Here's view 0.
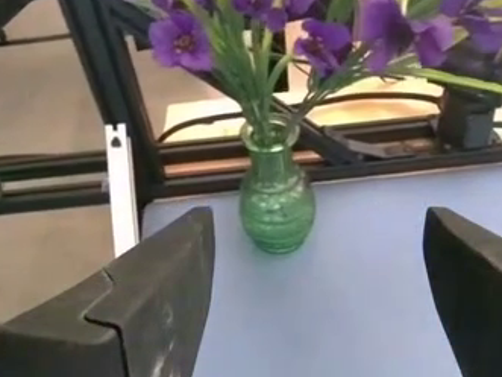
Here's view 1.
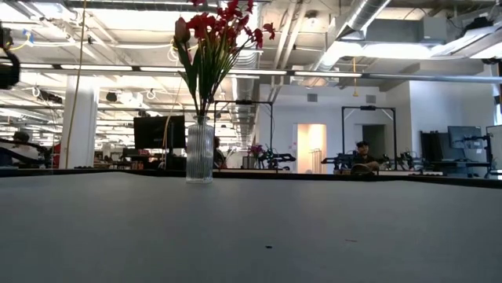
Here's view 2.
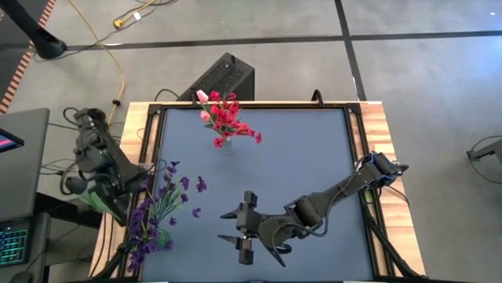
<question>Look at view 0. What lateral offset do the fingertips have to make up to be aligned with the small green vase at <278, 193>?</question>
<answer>1.0 centimeters left</answer>
